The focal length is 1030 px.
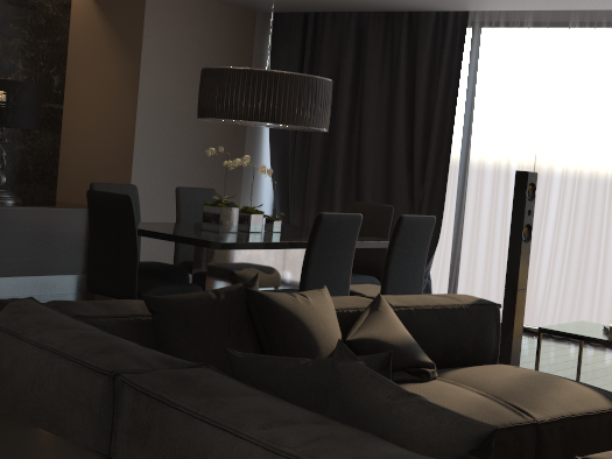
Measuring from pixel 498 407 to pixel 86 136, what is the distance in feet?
18.8

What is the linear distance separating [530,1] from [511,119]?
125 centimetres

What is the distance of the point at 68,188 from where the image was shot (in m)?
8.78

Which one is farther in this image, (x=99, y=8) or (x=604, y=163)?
(x=99, y=8)

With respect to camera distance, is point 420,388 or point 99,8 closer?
point 420,388

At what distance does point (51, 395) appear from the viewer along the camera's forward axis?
2737mm

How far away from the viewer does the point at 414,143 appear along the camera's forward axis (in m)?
8.51

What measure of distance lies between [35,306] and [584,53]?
572cm

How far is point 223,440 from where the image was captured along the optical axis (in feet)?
7.07

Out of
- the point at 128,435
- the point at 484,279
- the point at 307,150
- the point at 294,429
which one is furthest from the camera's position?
the point at 307,150

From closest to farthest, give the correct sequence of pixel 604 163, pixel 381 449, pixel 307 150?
1. pixel 381 449
2. pixel 604 163
3. pixel 307 150

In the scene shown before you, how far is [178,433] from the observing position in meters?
2.28

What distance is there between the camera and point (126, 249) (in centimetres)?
543

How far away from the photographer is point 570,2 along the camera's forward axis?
7.10 m

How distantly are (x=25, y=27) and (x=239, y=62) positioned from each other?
1.81 meters

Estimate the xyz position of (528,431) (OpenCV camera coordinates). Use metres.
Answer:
(0.78, 0.71, 3.55)

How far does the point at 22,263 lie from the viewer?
7.90m

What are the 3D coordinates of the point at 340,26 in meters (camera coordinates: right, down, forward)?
(0.31, -1.79, 8.98)

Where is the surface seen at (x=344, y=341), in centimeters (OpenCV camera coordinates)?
(15, 44, 400)

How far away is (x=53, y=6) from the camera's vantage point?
8644 mm

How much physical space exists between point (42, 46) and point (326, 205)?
8.95ft

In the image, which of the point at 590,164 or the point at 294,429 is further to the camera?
the point at 590,164

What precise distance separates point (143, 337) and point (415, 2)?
498 centimetres
